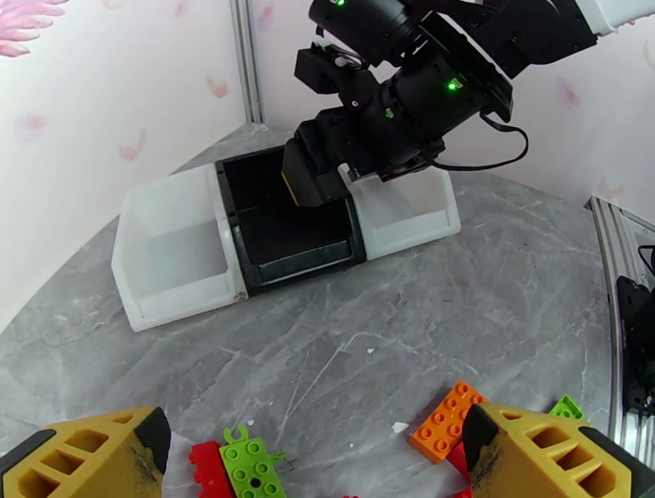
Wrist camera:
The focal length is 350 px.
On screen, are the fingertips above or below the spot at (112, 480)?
above
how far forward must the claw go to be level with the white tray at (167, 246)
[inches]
12.5 inches
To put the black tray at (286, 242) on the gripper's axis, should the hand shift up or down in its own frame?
down
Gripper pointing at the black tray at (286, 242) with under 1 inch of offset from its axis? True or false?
false
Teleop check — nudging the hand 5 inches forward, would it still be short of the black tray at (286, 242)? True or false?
true
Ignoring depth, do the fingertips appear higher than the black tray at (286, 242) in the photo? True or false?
false
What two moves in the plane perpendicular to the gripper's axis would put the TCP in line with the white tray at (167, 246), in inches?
left 7.6 inches / down 3.5 inches
